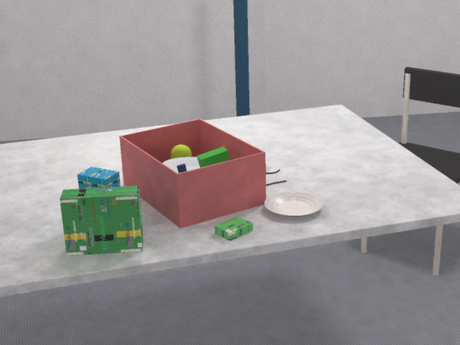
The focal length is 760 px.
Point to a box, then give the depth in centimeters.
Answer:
(102, 220), 202.6 centimeters

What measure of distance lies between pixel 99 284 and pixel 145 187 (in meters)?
1.323

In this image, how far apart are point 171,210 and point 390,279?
1622mm

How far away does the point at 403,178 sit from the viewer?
97.91 inches

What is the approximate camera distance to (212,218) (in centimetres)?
224.3

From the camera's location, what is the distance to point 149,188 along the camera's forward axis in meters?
2.324

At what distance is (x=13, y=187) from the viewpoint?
251.0cm

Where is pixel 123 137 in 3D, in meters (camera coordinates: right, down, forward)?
(-0.343, -0.113, 2.452)

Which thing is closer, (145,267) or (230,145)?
(145,267)

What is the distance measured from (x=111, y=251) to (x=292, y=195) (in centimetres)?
61.5

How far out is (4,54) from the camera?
17.134ft

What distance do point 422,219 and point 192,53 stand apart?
341.5cm

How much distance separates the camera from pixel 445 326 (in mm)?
3138

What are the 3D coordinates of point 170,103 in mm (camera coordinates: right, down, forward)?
(-430, -498, 5490)

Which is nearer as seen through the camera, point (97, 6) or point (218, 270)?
point (218, 270)

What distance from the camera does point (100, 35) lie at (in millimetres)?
5249

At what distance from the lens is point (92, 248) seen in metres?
2.055
